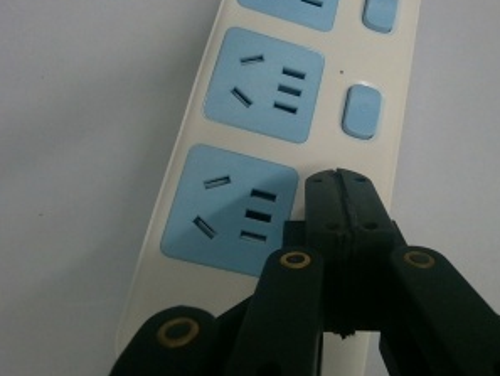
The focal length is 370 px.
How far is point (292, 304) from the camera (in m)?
0.059
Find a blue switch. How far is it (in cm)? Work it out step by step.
Location: (364, 108)
Edges: (344, 108), (380, 116)
Size in pixels = √((380 - 344)² + (116 - 108)²) = 37 px
True size ≈ 1.3 cm
Depth = focal length · true size / size in pixels = 370 · 1.3 / 37 = 13.0 cm
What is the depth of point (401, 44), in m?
0.133
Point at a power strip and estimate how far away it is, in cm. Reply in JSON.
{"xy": [256, 102], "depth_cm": 11.9}
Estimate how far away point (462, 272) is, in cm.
14.9
